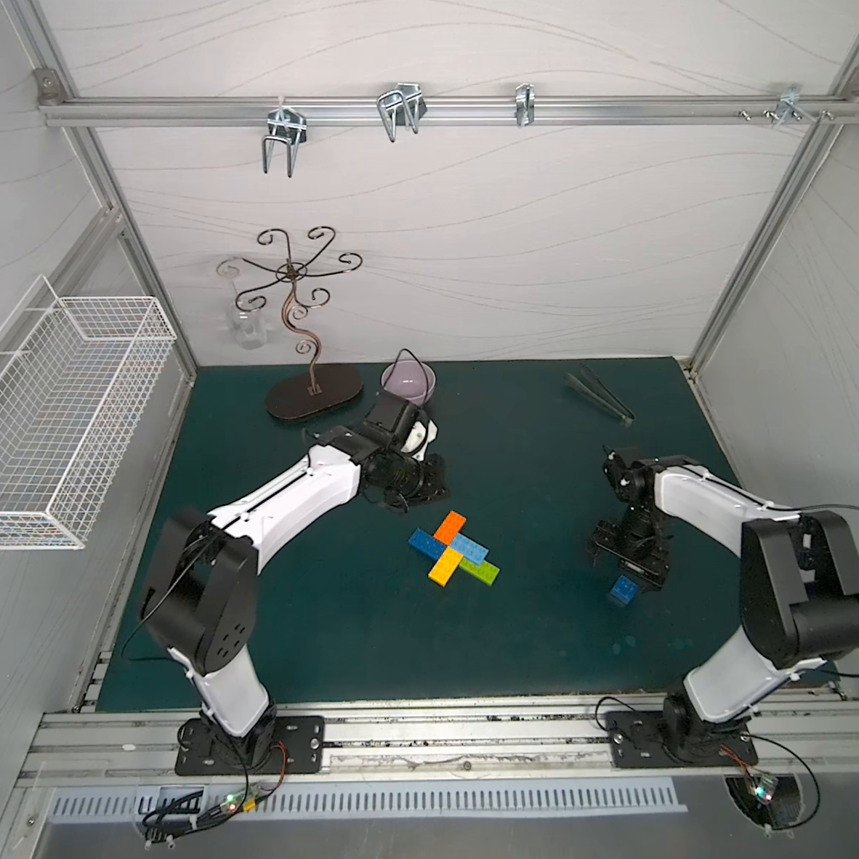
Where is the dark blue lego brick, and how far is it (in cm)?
(420, 539), 94.4 cm
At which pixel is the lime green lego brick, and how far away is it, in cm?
(488, 573), 91.0 cm
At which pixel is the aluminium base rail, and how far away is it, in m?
(575, 740), 0.771 m
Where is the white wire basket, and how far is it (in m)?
(84, 376), 0.777 m
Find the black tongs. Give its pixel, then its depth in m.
(613, 405), 1.154 m
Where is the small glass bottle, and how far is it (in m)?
(248, 327), 0.996 m
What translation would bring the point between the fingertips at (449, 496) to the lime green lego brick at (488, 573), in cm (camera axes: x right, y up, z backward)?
6.8, -13.9, -4.6
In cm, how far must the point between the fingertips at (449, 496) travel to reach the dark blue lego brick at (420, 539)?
12.8
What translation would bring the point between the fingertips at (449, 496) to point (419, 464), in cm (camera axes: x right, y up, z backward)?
-4.8, 6.0, 7.1
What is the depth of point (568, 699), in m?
0.808
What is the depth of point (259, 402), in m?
1.151
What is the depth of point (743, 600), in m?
0.519
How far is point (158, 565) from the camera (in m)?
0.482
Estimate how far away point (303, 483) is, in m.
0.567
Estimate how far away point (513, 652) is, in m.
0.842
